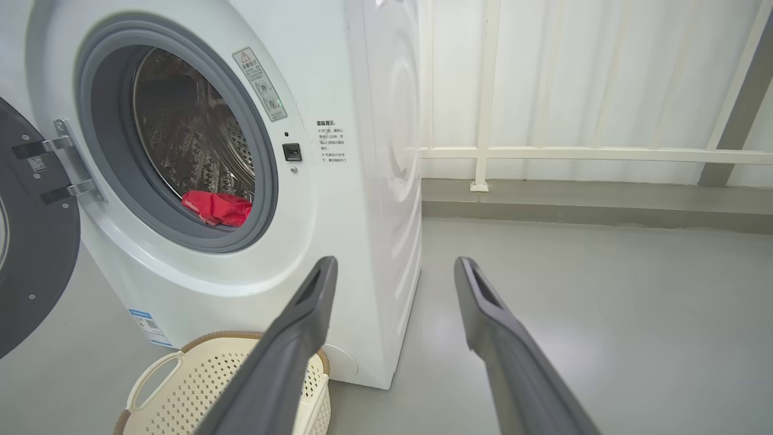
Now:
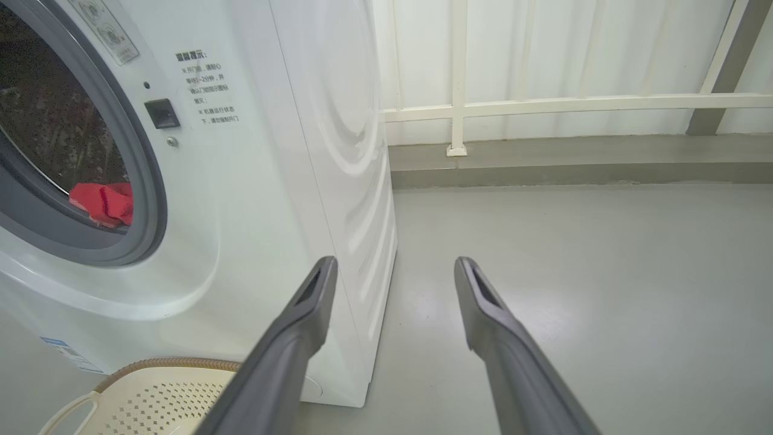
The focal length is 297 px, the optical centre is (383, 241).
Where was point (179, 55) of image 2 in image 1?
[318, 122]
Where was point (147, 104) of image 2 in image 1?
[284, 145]
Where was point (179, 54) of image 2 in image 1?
[318, 121]
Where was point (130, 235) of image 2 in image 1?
[239, 231]
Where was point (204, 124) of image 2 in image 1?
[323, 162]
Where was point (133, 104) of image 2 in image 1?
[273, 145]
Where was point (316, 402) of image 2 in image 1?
[349, 381]
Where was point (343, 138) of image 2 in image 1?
[395, 173]
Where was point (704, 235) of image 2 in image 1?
[703, 277]
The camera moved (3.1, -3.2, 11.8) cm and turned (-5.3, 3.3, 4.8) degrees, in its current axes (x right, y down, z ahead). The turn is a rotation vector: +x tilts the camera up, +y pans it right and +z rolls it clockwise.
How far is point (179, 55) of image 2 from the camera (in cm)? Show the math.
Same point in image 1: (318, 122)
Lens distortion: small
Without the rotation = (318, 122) rotated by (5.3, -3.3, -4.8) degrees = (285, 94)
Disparity in x = 285 - 179 = 106 px
Pixels from centre = 285 - 383 = -98 px
Depth = (focal length × move right - pixels from centre × move ahead) / disparity = (297 × 3.1 - (-98) × 11.8) / 106 = (920.7 - (-1156.4)) / 106 = 2077.1 / 106 = 19.6 cm
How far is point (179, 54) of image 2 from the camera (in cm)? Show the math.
Same point in image 1: (318, 121)
Lens distortion: small
Without the rotation = (318, 121) rotated by (5.3, -3.3, -4.8) degrees = (285, 93)
Disparity in x = 285 - 179 = 106 px
Pixels from centre = 285 - 383 = -98 px
Depth = (focal length × move right - pixels from centre × move ahead) / disparity = (297 × 3.1 - (-98) × 11.8) / 106 = (920.7 - (-1156.4)) / 106 = 2077.1 / 106 = 19.6 cm
